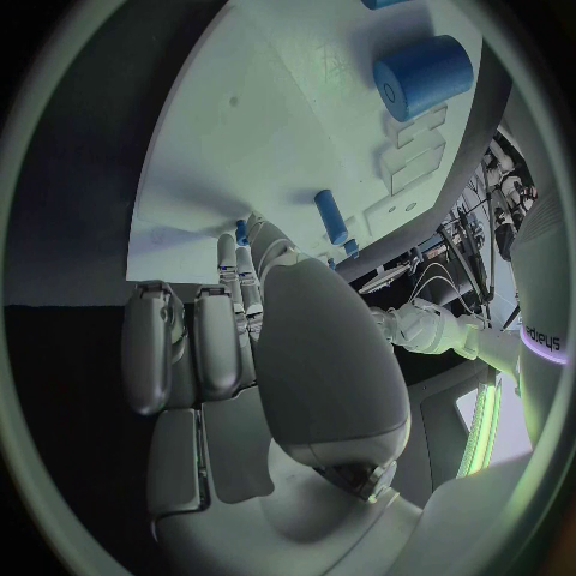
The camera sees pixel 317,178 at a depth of 125 millimeters.
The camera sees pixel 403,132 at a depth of 81 millimeters.
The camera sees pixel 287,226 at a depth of 174 millimeters.
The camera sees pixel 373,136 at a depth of 95 millimeters.
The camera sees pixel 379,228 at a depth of 253 millimeters.
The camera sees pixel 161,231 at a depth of 109 millimeters.
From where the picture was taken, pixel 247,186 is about 111 millimeters away.
